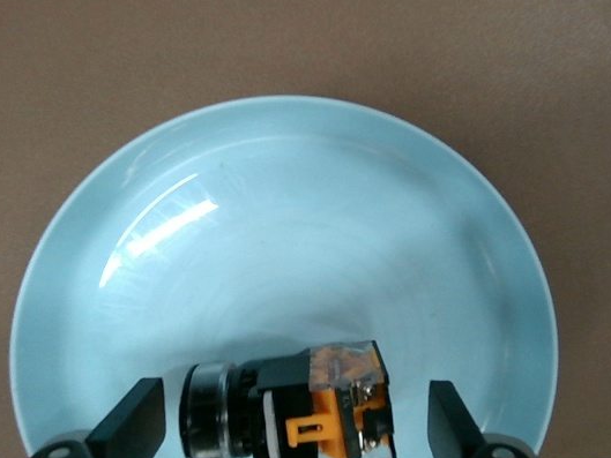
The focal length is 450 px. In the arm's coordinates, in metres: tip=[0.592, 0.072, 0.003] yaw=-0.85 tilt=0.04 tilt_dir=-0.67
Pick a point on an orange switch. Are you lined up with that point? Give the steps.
Orange switch: at (298, 415)
Going straight down, the gripper lands at: (296, 404)
Gap right in the picture ≈ 0.002 m
Gap up in the picture ≈ 0.009 m (measured parallel to the ground, though from here the point appears below the landing spot)
Picture right, in the arm's axes = (cos(yaw), sin(yaw)) = (cos(-0.85), sin(-0.85)) = (0.660, -0.751)
Picture up, in the arm's axes = (-sin(yaw), cos(yaw)) = (0.751, 0.660)
Move = gap right × picture right + gap up × picture up = 0.002 × (0.660, -0.751) + 0.009 × (0.751, 0.660) = (0.008, 0.004) m
Target = tip + move = (0.592, 0.072) + (0.008, 0.004) = (0.600, 0.076) m
Distance to move = √(0.008² + 0.004²) = 0.009 m
Lined up (within 0.02 m)? 0.009 < 0.02, so yes
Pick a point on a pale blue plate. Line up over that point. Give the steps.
Pale blue plate: at (298, 208)
Going straight down, the gripper lands at: (296, 404)
Gap right in the picture ≈ 0.002 m
Gap up in the picture ≈ 0.072 m
Picture right, in the arm's axes = (cos(yaw), sin(yaw)) = (cos(-0.85), sin(-0.85)) = (0.660, -0.751)
Picture up, in the arm's axes = (-sin(yaw), cos(yaw)) = (0.751, 0.660)
Move = gap right × picture right + gap up × picture up = 0.002 × (0.660, -0.751) + 0.072 × (0.751, 0.660) = (0.055, 0.046) m
Target = tip + move = (0.592, 0.072) + (0.055, 0.046) = (0.647, 0.118) m
Distance to move = √(0.055² + 0.046²) = 0.072 m
Lined up before moving (within 0.02 m)? 0.072 ≥ 0.02, so no
